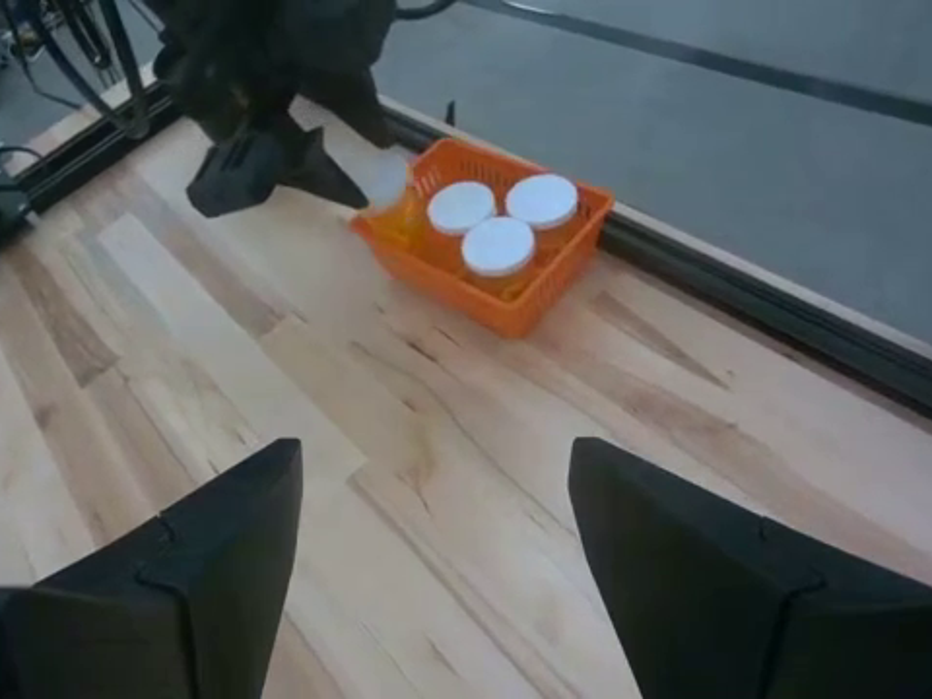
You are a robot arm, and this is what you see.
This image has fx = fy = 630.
In the wrist camera's image, what's the vertical gap between the orange basket near 455,162 and the gripper's pointing direction?
0.023 metres up.

How far ahead along the tool axis is the orange basket near 455,162 from the TCP?
0.414 metres.

Robot, is the white cap near 498,245 under 0.17 metres from your finger tips? Return a boolean.
False

